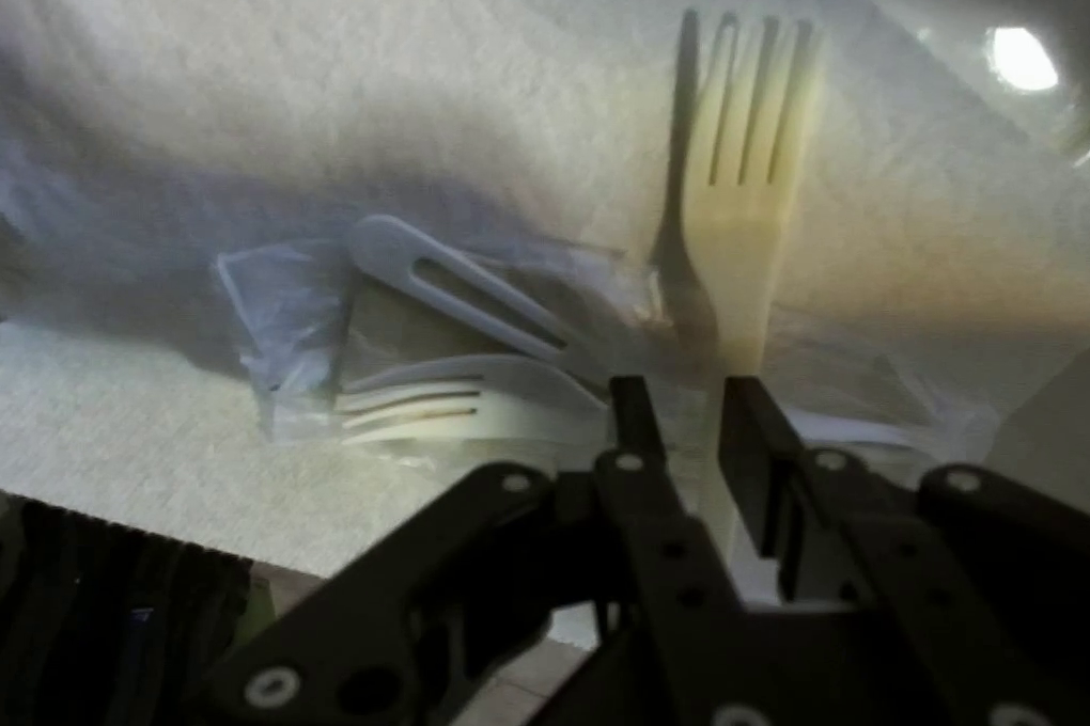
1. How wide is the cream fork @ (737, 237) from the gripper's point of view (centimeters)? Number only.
2.1
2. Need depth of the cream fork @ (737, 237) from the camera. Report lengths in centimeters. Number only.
14.4
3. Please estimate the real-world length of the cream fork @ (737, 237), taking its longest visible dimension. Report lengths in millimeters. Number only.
52
